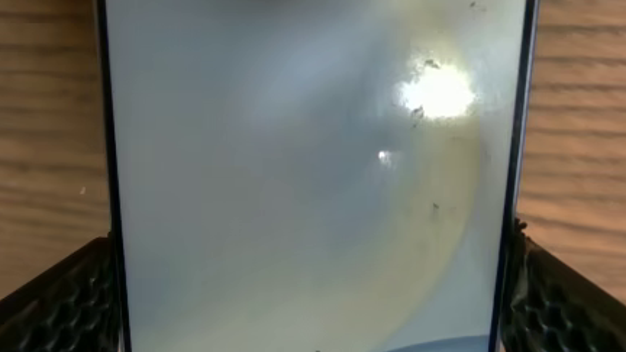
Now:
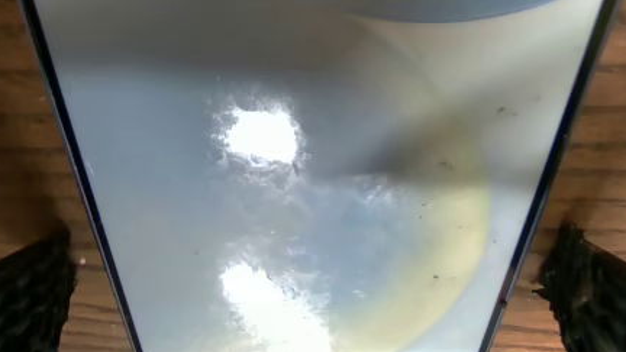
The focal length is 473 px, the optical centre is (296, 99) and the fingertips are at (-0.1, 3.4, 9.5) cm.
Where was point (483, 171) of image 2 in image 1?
[466, 68]
